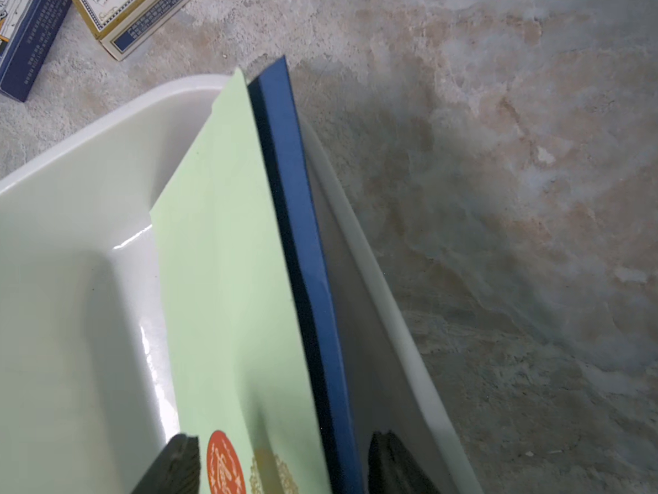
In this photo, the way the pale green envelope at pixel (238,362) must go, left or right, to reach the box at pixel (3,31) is left.
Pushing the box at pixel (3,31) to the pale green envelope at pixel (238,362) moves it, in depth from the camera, closer
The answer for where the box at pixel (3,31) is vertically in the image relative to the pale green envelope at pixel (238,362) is up.
